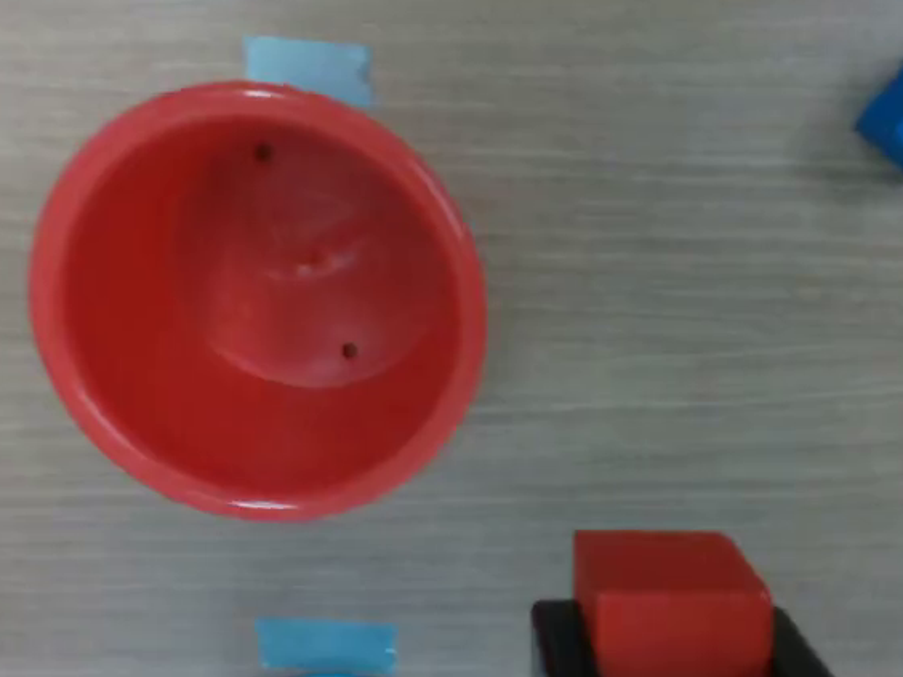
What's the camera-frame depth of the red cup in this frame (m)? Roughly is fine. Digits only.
0.27

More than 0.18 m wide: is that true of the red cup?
No

